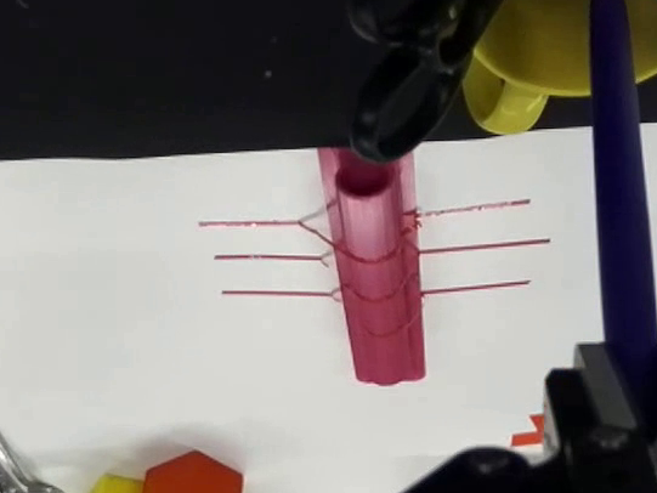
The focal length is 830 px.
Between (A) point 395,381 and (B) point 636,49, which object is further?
(A) point 395,381

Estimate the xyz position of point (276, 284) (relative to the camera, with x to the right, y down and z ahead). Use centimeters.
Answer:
(-2.7, 2.1, 46.4)

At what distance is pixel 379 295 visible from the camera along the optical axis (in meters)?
0.425

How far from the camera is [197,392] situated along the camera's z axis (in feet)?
1.789

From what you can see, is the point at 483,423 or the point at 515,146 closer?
the point at 515,146

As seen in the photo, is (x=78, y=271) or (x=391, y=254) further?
(x=78, y=271)

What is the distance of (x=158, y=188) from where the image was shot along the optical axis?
0.418 metres

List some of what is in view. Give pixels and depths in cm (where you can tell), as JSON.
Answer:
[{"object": "pink roll", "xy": [377, 277], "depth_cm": 41.6}, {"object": "dark blue pen", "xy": [623, 180]}]

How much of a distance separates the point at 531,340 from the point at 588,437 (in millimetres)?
385

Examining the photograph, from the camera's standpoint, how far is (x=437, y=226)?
426 mm

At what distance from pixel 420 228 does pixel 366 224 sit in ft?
0.163

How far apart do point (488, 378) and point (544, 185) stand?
0.168 metres

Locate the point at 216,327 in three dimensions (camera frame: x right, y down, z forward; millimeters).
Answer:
(-62, 47, 496)

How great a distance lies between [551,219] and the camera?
0.417m

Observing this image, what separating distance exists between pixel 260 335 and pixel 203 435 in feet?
0.399

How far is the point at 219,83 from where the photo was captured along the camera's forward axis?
1.205 feet

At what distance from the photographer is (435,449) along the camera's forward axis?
0.591 metres

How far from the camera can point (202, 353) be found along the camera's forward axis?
51.4 centimetres
